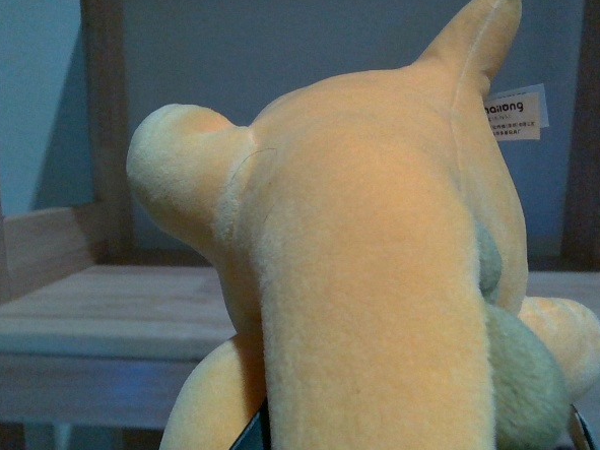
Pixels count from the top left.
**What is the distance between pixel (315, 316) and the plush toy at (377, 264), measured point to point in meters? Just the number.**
0.013

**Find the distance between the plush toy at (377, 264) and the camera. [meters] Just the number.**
0.063

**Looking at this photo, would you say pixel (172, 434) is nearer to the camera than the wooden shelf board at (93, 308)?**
yes

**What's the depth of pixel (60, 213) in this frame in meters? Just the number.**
0.448

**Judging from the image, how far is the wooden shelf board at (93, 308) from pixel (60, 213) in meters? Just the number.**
0.154

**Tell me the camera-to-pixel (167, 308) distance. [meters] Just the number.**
0.355

